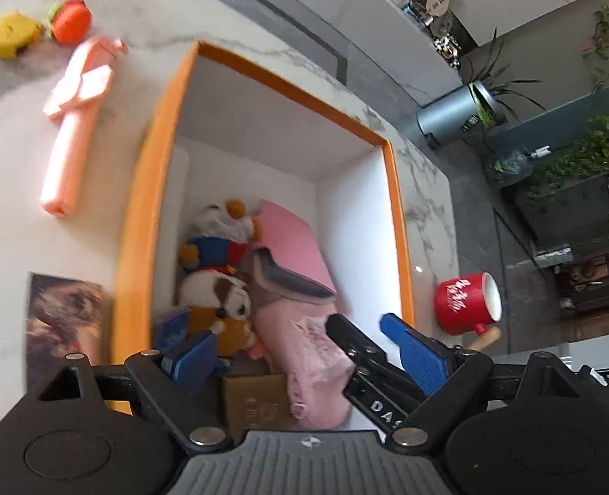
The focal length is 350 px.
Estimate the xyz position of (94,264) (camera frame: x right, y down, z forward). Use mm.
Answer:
(-159, 12, 227)

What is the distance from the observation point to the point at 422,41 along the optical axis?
1441mm

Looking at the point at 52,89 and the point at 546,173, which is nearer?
the point at 52,89

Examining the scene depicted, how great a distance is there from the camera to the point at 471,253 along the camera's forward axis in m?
1.747

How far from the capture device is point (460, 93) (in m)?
1.536

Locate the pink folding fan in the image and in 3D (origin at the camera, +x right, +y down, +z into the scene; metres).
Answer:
(76,125), at (-0.177, -0.095, 0.213)

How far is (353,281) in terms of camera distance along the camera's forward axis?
337 mm

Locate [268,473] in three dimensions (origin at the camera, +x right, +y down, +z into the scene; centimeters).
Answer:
(-0.6, 3.8, 4.9)

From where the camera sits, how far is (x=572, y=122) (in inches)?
72.04

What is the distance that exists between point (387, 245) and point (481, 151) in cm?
253.7

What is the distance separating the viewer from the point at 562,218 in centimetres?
248.9

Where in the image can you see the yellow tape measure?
(13, 34)

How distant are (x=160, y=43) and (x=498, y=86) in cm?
196.4

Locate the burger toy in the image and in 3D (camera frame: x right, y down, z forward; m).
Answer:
(71, 21), at (-0.216, -0.210, 0.211)

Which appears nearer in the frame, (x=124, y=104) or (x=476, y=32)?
(x=124, y=104)

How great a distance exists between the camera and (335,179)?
0.381 meters

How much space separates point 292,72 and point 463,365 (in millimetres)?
466

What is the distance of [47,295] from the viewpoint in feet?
0.584

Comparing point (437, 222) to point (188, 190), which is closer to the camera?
point (188, 190)

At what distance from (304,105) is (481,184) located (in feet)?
7.659
